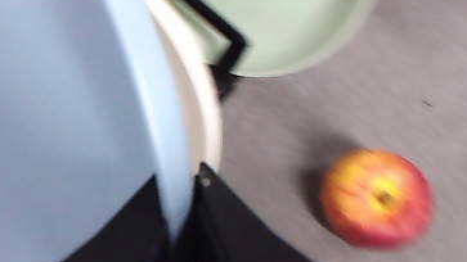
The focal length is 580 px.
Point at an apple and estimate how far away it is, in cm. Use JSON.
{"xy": [376, 195], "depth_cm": 39.8}
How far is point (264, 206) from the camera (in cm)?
45.1
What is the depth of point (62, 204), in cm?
16.0
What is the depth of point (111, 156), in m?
0.145
